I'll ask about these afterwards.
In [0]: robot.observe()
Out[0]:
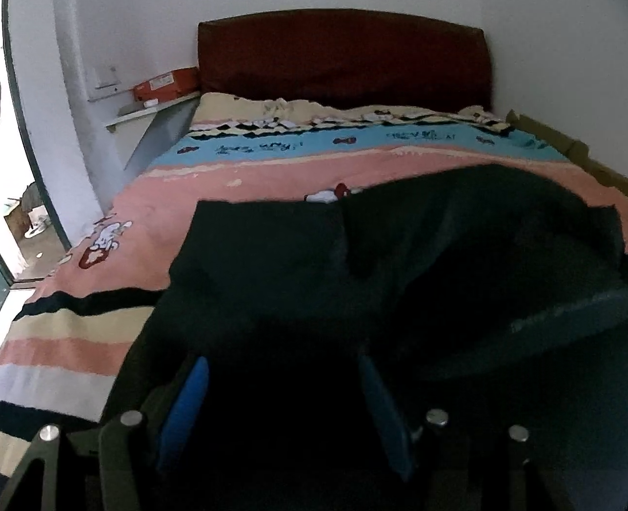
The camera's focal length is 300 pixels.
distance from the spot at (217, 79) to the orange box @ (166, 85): 0.251 metres
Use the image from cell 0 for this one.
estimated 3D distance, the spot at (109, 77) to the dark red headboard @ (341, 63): 1.002 metres
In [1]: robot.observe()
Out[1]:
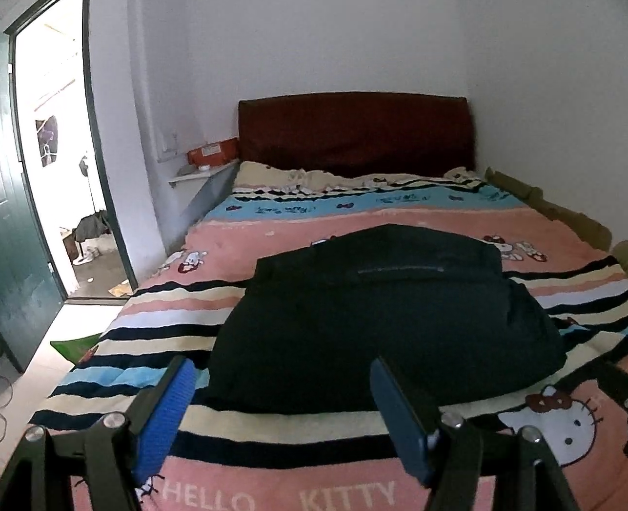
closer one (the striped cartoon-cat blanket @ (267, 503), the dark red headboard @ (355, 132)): the striped cartoon-cat blanket
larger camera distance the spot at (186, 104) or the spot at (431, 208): the spot at (186, 104)
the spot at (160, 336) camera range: 0.509 metres
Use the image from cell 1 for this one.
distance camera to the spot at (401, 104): 1.605 metres
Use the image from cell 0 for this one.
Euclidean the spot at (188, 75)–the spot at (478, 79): 1.441 metres
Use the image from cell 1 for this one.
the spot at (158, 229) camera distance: 1.342 metres
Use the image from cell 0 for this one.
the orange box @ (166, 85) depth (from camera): 1.029 metres
